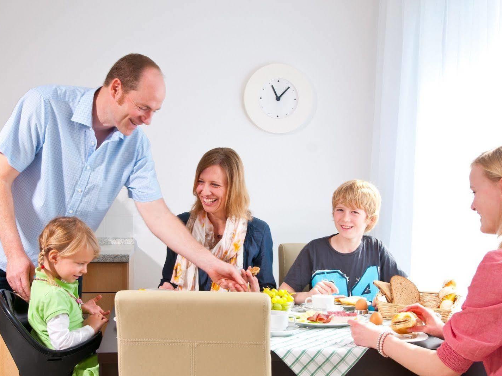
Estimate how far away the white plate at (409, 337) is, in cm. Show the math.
Endpoints: (395, 337), (428, 336)
Real size ≈ 8.4 cm
Apparent size = √((428 − 395)² + (337 − 336)²) = 33 px
Focal length ≈ 590 px
Distance = focal length × real size / apparent size = 590 × 8.4 / 33 = 150.2 cm
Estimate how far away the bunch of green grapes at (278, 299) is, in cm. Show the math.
Endpoints: (262, 290), (293, 303)
Real size ≈ 10.2 cm
Apparent size = √((293 − 262)² + (303 − 290)²) = 34 px
Distance = focal length × real size / apparent size = 590 × 10.2 / 34 = 177.0 cm
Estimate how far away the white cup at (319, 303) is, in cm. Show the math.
Endpoints: (304, 302), (334, 303)
Real size ≈ 9.8 cm
Apparent size = √((334 − 304)² + (303 − 302)²) = 30 px
Distance = focal length × real size / apparent size = 590 × 9.8 / 30 = 192.7 cm
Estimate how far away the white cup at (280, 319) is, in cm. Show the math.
Endpoints: (279, 310), (279, 331)
Real size ≈ 5.7 cm
Apparent size = 331 − 310 = 21 px
Distance = focal length × real size / apparent size = 590 × 5.7 / 21 = 160.1 cm
